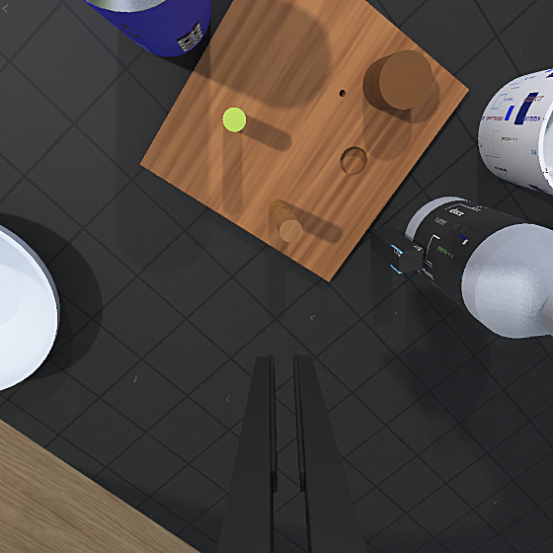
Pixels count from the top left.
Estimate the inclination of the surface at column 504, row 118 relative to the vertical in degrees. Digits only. 2
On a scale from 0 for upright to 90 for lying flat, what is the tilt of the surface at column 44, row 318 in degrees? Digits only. 50
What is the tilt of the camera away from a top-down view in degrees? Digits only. 21
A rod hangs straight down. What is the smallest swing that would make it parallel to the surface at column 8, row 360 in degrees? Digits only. 45
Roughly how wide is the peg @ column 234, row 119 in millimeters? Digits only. 12
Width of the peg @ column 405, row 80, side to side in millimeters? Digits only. 31
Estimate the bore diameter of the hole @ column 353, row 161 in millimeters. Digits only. 18
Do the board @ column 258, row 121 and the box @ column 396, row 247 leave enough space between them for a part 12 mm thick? no
